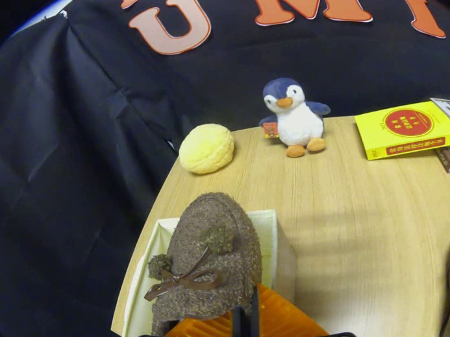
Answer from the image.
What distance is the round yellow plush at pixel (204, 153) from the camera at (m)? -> around 0.546 m
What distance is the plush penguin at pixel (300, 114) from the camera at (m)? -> around 0.477 m
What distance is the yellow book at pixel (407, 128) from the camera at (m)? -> around 0.382 m
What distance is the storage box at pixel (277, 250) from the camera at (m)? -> around 0.230 m
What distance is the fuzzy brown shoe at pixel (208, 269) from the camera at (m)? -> around 0.122 m
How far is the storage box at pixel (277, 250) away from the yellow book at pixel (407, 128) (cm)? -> around 47.5 cm
